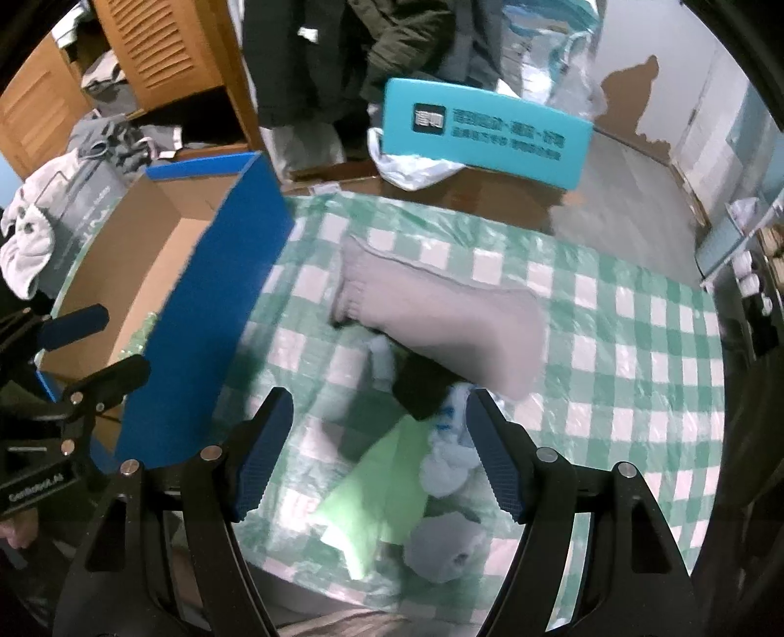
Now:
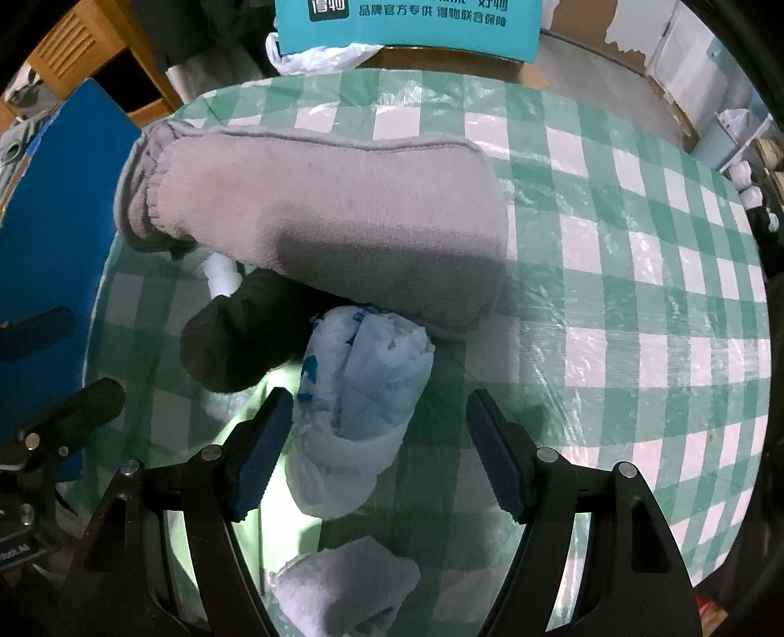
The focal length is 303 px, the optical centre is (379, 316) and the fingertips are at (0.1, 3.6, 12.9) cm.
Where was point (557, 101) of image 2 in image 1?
[587, 254]
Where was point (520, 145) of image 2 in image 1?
[558, 287]
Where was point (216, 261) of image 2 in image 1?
[378, 342]
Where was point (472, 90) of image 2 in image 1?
[535, 245]
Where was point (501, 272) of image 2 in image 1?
[537, 368]
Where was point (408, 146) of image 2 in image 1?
[498, 290]
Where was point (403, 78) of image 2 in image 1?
[495, 230]
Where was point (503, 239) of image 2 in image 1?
[541, 351]
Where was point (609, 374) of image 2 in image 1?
[592, 430]
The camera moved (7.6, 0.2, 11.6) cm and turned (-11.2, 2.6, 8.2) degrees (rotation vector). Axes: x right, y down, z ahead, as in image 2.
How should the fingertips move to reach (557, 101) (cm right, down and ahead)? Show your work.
Same point in image 1: (587, 254)
Lens distortion: too large to triangulate
Depth by eye ≈ 15.2 cm
Right of the camera ≈ 13.2 cm
Down from the camera ≈ -16.0 cm
Offset = (right, down, depth) - fingertips = (13.2, -16.0, 15.2) - (0.1, 3.6, 12.9) = (13.1, -19.6, 2.3) cm
Is that point where the fingertips would close? no
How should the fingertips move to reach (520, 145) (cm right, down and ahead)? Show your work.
Same point in image 1: (558, 287)
Lens distortion: too large to triangulate
Depth by eye ≈ 16.1 cm
Right of the camera ≈ 9.3 cm
Down from the camera ≈ -11.3 cm
Offset = (right, down, depth) - fingertips = (9.3, -11.3, 16.1) - (0.1, 3.6, 12.9) = (9.2, -14.9, 3.2) cm
Is that point where the fingertips would close? no
